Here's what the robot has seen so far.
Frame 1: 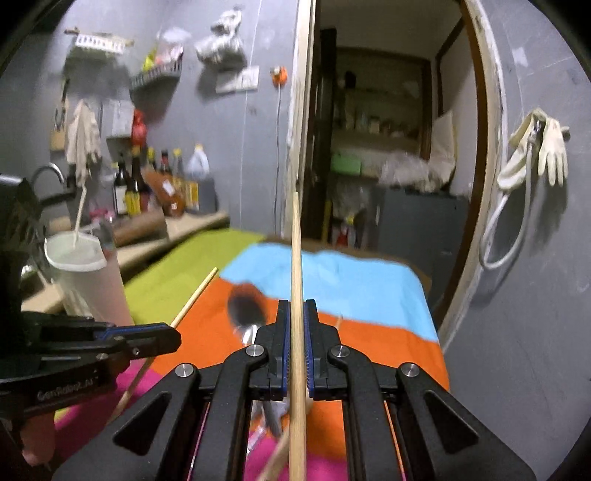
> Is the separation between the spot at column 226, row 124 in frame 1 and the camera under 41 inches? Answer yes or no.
yes
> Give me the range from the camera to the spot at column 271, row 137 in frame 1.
27.3 inches
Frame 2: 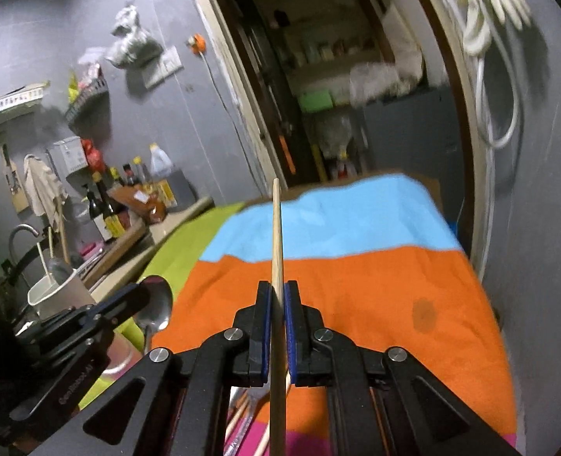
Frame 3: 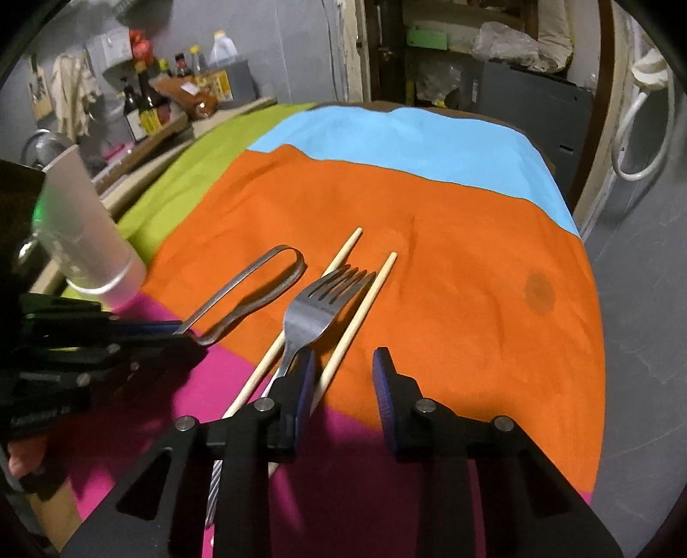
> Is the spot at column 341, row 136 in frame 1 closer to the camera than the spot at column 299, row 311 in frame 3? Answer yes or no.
no
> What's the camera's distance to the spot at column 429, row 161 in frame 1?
57.3 inches
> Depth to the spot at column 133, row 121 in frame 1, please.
27.2 inches
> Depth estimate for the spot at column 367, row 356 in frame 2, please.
2.7 inches
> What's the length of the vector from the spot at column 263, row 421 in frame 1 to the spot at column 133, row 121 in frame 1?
43.6 inches
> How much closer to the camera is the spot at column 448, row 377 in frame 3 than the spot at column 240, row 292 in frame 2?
6.4 inches
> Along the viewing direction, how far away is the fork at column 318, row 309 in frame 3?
4.9 inches
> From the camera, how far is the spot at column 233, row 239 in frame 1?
20.6 inches
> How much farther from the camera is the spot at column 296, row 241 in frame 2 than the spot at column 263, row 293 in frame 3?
6.8 inches
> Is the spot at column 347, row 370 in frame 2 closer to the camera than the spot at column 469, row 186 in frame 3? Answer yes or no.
yes
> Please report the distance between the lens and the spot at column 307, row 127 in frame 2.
70.9 inches
